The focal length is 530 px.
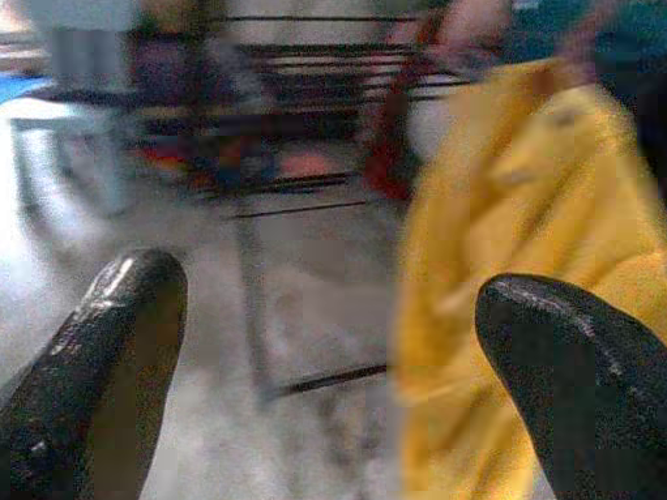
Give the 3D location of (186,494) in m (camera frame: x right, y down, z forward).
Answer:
(-0.243, 0.402, 0.851)

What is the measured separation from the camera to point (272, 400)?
1.003 metres

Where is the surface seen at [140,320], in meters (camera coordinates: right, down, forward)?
(-0.028, 0.010, 0.076)

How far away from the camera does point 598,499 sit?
7.0 cm

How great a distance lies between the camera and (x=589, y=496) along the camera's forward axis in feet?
0.235

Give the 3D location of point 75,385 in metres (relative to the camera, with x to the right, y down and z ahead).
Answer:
(-0.031, 0.016, 0.061)

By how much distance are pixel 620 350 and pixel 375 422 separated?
3.198 feet

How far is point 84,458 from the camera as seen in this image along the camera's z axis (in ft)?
0.191

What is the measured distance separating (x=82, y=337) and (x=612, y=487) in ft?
0.231

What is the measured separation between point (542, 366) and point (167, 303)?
62 mm

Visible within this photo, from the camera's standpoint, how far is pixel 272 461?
0.911 m

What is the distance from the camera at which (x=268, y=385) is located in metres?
1.021

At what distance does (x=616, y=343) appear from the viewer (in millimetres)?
73

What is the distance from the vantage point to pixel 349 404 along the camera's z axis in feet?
3.347

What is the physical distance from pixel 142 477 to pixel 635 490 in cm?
6.6

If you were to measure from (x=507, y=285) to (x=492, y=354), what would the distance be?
14 mm

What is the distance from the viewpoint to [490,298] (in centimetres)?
10.3
